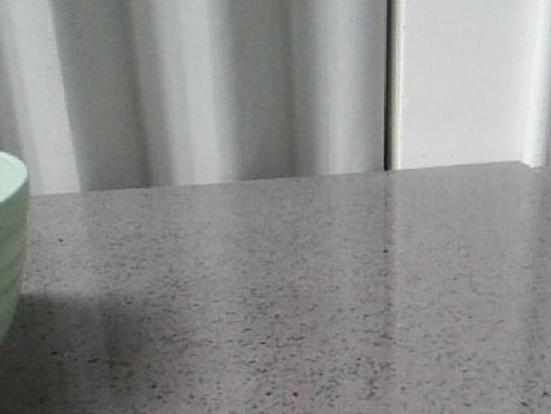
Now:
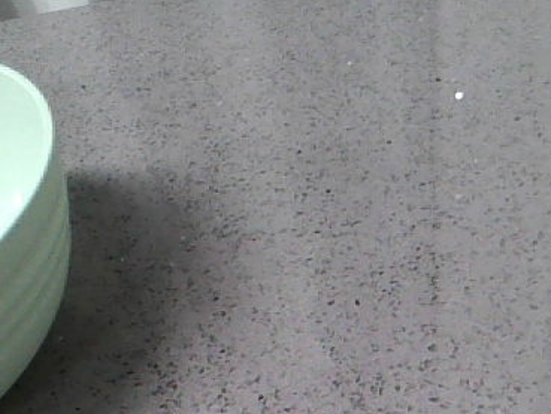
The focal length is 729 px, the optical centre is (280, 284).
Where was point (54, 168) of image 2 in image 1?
[19, 203]
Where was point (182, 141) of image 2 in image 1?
[145, 278]
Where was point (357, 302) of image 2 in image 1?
[295, 394]
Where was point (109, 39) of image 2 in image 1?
[93, 213]
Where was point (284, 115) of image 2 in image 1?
[243, 266]
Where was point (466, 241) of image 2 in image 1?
[405, 356]
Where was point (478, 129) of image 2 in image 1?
[420, 283]
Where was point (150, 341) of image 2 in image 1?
out of view
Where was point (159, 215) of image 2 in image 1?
[110, 326]
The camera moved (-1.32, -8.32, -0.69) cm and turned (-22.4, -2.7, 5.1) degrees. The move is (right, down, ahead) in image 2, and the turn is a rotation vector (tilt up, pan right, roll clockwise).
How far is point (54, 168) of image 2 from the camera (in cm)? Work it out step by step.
Same point in image 1: (19, 203)
Lens distortion: small
With the camera's turn undone = (19, 203) rotated by (22.4, 2.7, -5.1) degrees = (7, -85)
Parallax in y = -85 - 168 = -253 px
Pixels from centre = -85 - 284 = -369 px
Depth = (focal length · move down - pixels from centre · move ahead) / parallax = (729 · (-8.32) - (-369) · (-0.69)) / (-253) = (-6065.28 - 254.61) / (-253) = -6319.89 / (-253) = 25.0 cm
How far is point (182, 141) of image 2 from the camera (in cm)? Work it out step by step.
Same point in image 1: (145, 278)
Lens distortion: small
With the camera's turn undone = (145, 278) rotated by (22.4, 2.7, -5.1) degrees = (158, -10)
Parallax in y = -10 - 141 = -151 px
Pixels from centre = -10 - 284 = -294 px
Depth = (focal length · move down - pixels from centre · move ahead) / parallax = (729 · (-8.32) - (-294) · (-0.69)) / (-151) = (-6065.28 - 202.86) / (-151) = -6268.14 / (-151) = 41.5 cm
